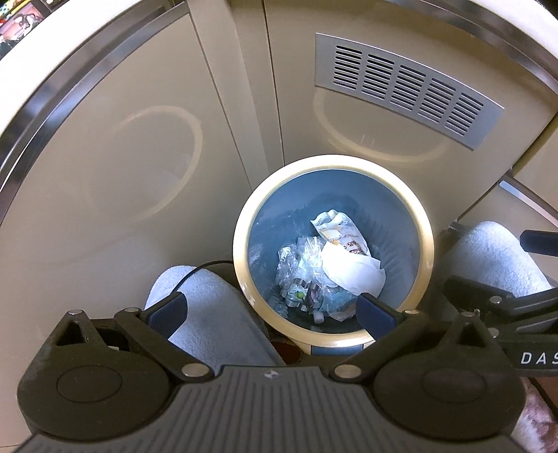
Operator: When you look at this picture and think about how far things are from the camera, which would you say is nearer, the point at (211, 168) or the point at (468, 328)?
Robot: The point at (468, 328), I think.
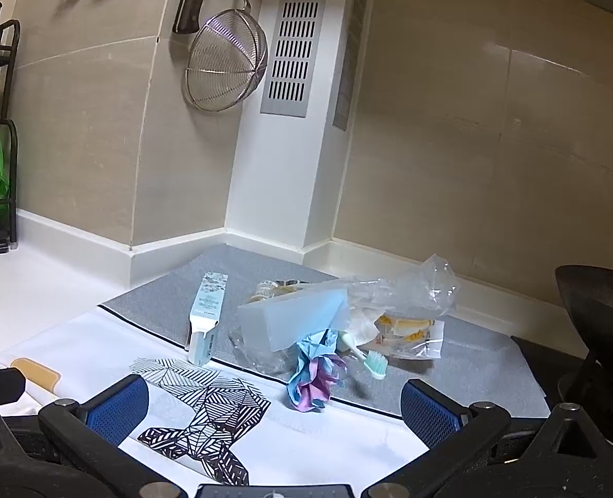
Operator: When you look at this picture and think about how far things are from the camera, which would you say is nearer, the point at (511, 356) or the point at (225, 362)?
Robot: The point at (225, 362), I think.
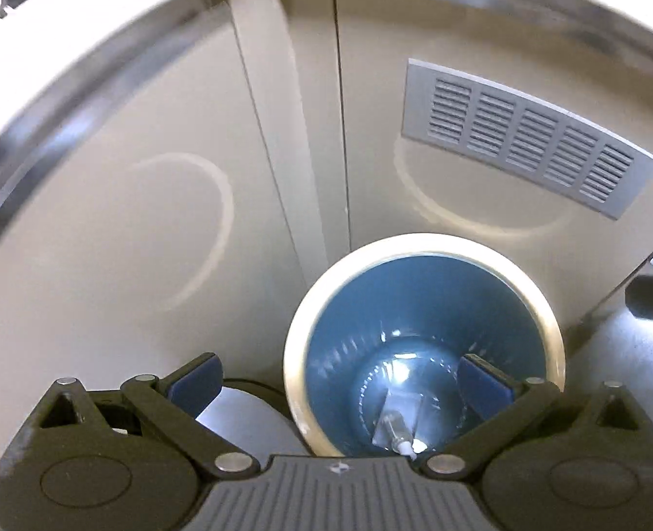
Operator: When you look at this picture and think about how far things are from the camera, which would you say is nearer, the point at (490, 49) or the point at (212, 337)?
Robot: The point at (490, 49), I think.
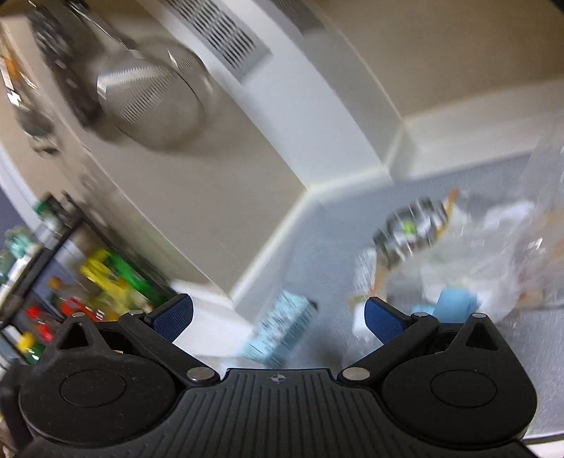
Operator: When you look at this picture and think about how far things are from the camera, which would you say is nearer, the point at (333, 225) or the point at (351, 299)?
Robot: The point at (351, 299), I think.
